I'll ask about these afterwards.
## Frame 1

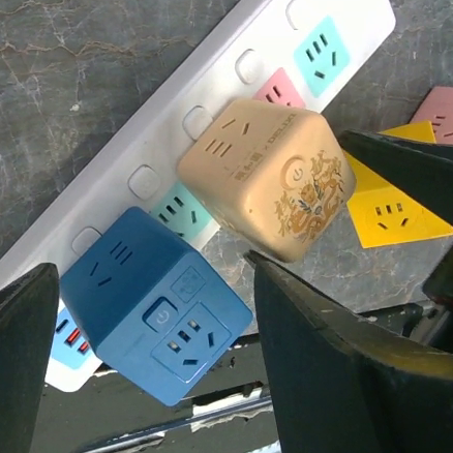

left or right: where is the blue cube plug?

left

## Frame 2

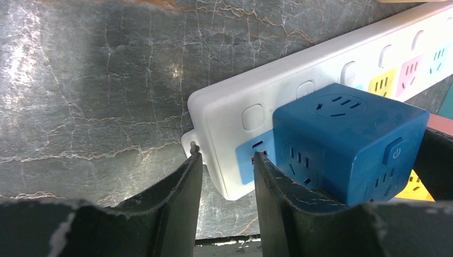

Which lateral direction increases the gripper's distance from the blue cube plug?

left

